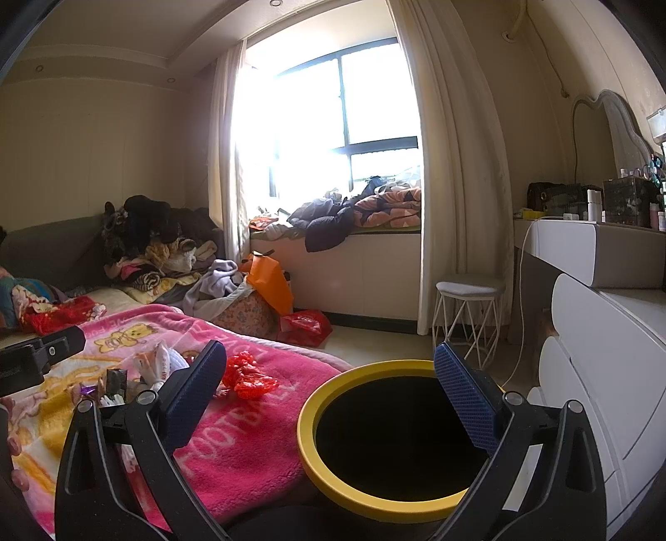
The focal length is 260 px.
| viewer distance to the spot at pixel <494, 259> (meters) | 1.154 |
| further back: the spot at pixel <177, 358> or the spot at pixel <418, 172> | spot at pixel <418, 172> |
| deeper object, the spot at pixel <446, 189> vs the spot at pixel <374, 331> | spot at pixel <374, 331> |
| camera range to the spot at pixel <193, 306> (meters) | 1.454 |
